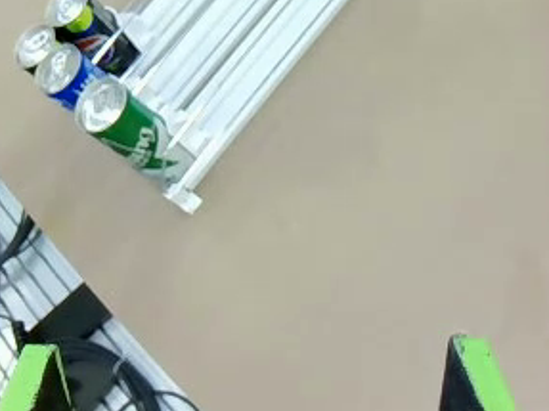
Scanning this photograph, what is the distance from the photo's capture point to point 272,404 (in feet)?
1.91

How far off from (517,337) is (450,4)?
324 millimetres

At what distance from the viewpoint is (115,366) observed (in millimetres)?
803

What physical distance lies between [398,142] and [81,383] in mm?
490

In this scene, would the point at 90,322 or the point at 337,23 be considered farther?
the point at 90,322

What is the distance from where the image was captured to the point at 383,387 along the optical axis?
1.814ft

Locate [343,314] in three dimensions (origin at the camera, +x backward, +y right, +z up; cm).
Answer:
(-58.6, 5.8, -9.3)

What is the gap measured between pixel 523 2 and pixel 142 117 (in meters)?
0.37

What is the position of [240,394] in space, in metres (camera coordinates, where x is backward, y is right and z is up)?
(-0.596, -0.030, -0.167)

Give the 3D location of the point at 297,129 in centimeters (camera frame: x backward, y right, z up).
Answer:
(-66.2, 2.2, 7.3)

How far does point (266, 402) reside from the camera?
23.04 inches

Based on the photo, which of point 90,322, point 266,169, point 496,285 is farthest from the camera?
point 90,322

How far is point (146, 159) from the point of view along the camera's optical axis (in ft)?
2.05

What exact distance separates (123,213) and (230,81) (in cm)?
17.5

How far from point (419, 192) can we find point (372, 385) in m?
0.17

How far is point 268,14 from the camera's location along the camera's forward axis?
715 mm

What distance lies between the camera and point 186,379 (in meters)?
0.62

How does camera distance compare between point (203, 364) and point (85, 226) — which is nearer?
point (203, 364)

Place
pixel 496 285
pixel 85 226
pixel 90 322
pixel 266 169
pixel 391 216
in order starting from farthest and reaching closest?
pixel 90 322 → pixel 85 226 → pixel 266 169 → pixel 391 216 → pixel 496 285

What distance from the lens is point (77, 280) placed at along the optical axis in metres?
0.88

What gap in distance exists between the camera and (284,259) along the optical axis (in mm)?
623

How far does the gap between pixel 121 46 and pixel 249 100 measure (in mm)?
160

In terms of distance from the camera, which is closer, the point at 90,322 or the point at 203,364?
the point at 203,364
